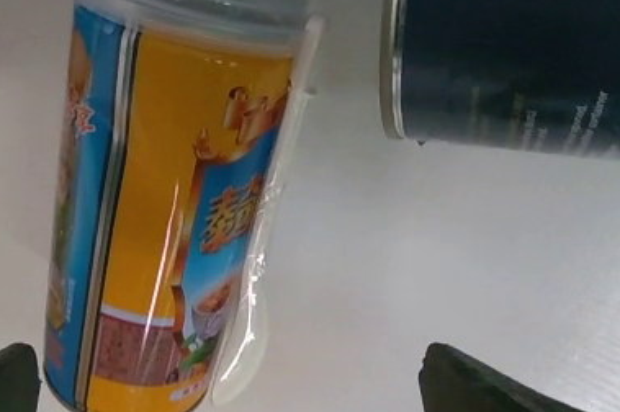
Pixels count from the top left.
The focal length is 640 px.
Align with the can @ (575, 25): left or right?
Right.
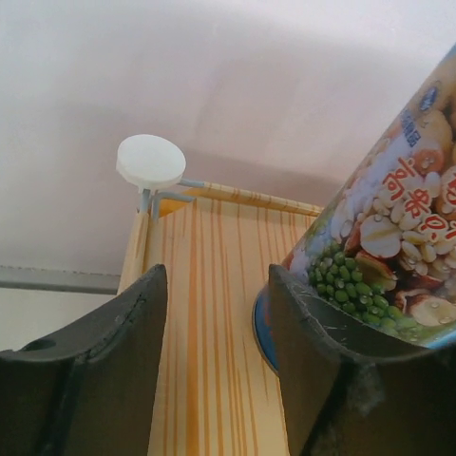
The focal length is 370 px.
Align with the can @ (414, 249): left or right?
Right.
